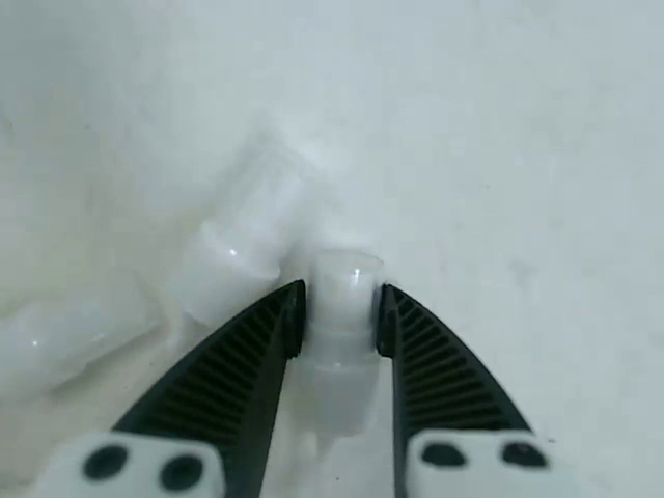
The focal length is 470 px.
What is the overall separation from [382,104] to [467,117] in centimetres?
2.6

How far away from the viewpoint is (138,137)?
13.9 centimetres

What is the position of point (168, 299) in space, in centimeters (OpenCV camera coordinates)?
(-5.6, 1.6, 15.4)

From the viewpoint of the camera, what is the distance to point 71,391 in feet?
0.538

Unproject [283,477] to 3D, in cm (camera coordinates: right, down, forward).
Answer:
(-2.0, 8.1, 16.6)

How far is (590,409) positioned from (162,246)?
15.0cm

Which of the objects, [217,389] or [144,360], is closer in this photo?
[217,389]

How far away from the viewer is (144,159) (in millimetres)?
141

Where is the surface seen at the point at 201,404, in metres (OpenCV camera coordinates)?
(-0.027, 0.030, 0.091)

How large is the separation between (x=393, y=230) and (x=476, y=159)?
0.110 feet

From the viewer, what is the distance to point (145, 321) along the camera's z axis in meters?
0.148

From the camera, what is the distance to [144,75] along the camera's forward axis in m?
0.134

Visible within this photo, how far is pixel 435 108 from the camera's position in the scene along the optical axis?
0.141 m

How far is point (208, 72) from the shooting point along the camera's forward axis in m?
0.135

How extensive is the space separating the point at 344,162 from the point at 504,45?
0.190ft

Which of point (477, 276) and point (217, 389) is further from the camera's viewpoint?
point (477, 276)

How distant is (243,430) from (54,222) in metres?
0.099

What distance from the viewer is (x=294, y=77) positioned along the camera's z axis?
137 mm

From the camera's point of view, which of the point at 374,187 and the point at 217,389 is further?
the point at 374,187

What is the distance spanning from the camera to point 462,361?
0.102m

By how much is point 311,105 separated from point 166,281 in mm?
73
